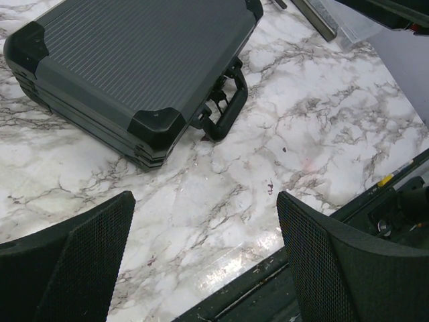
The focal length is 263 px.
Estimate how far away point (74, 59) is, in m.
0.29
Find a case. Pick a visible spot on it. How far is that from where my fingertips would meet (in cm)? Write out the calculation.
Where the fingertips would meet: at (204, 197), depth ≈ 14.9 cm
Case: at (134, 60), depth ≈ 31.0 cm
Forward = object depth - fingertip depth = 31.0 - 14.9 = 16.1 cm
Right of the fingertips ≈ -9.0 cm
Down from the fingertips ≈ -14.2 cm
Distance = √(forward² + right² + down²) = √(16.1² + (-9.0)² + (-14.2)²) = 23.3 cm
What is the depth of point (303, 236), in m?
0.11
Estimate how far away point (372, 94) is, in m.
0.63
